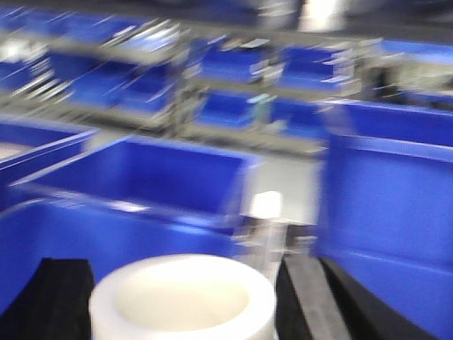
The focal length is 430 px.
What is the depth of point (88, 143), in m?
1.158
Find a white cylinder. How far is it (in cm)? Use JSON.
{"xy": [182, 322], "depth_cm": 11.5}
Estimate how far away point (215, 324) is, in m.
0.115
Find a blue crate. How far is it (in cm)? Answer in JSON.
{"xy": [187, 184], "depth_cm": 105.1}
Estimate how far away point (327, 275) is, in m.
0.106
